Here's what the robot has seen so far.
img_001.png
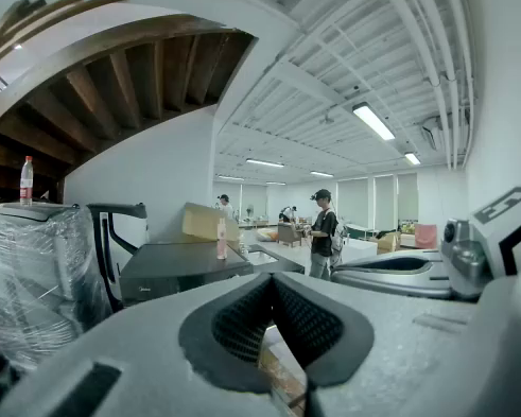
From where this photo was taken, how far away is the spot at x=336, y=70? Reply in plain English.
Estimated at 1.26 m.
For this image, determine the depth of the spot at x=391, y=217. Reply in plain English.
I'd estimate 4.45 m.
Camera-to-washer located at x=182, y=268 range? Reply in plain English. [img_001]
Estimated at 0.68 m.
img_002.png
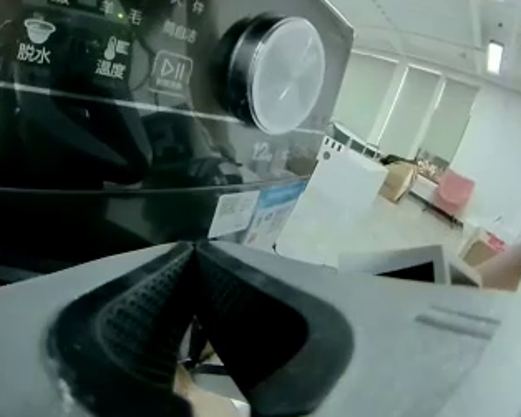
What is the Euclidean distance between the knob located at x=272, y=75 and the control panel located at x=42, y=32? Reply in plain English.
Just about 0.10 m.
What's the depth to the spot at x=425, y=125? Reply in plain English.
It's roughly 4.76 m from the lens.
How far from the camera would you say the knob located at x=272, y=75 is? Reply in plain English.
Depth: 0.11 m.
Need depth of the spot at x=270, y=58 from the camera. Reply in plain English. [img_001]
It's 1.02 m away.
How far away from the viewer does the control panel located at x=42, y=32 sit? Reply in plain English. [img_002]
That's 0.05 m.
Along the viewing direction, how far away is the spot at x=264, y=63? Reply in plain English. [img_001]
It's roughly 1.08 m from the lens.
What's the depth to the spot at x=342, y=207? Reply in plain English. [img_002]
Roughly 3.31 m.
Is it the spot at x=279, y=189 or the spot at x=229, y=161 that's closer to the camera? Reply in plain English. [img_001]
The spot at x=229, y=161, by the look of it.
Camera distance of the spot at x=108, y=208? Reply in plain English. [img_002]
I'd estimate 0.11 m.
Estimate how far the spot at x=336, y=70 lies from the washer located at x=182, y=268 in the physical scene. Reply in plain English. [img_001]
2.21 m
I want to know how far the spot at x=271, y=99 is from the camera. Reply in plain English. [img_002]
The depth is 0.12 m.
